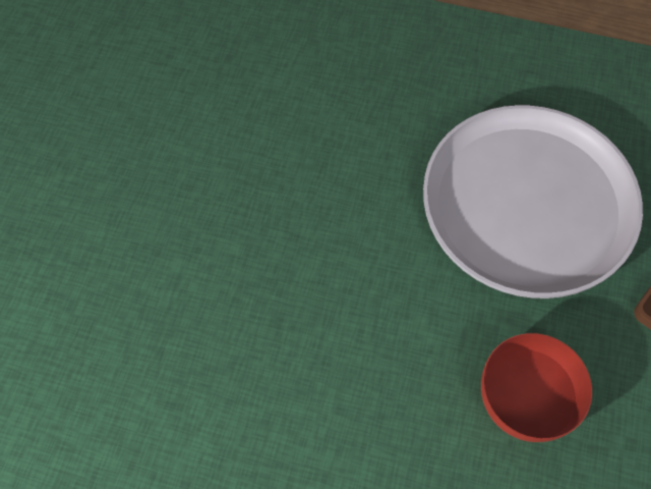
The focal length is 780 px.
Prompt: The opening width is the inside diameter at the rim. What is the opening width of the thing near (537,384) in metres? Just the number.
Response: 0.109

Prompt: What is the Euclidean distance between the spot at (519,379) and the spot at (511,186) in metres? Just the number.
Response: 0.240

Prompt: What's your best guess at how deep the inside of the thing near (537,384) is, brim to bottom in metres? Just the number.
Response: 0.037

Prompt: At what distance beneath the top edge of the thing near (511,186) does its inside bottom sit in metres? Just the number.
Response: 0.022

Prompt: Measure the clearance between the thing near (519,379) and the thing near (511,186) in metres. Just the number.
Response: 0.050

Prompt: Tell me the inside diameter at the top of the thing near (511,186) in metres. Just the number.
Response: 0.247

